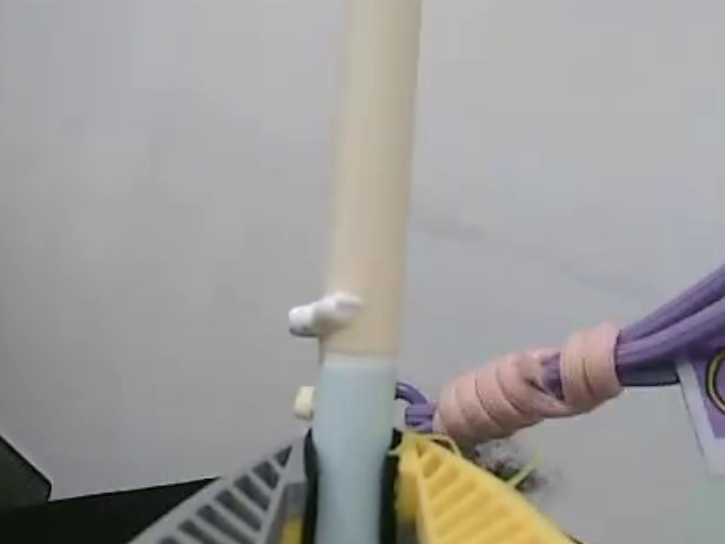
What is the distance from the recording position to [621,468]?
28.05 inches

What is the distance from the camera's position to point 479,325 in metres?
0.82

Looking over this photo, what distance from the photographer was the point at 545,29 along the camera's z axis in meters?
0.79

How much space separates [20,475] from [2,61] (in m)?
0.80

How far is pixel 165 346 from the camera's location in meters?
1.18

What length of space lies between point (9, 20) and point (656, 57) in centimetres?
134.7

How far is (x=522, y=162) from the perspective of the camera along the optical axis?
79.6cm

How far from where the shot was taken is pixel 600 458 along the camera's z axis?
726 millimetres

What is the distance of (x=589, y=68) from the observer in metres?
0.75

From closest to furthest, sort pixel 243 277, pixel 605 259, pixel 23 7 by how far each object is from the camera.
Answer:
pixel 605 259 → pixel 243 277 → pixel 23 7

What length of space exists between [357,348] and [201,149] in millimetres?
1057

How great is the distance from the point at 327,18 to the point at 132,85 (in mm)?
439

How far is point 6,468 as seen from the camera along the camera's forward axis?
1463mm

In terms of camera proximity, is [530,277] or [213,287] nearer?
[530,277]

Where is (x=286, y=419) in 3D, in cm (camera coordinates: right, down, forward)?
(-9.3, 17.9, 100.1)

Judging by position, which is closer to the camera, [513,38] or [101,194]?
[513,38]

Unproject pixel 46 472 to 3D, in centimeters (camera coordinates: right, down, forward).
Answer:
(-52.0, 32.9, 137.4)

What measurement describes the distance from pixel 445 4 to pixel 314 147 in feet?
0.80

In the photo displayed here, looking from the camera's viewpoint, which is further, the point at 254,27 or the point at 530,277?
the point at 254,27

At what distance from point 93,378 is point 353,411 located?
4.092 feet

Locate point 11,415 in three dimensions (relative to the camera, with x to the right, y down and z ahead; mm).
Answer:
(-622, 253, 1471)

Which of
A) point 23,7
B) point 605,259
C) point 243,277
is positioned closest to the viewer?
point 605,259

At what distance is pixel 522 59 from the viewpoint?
0.80 m
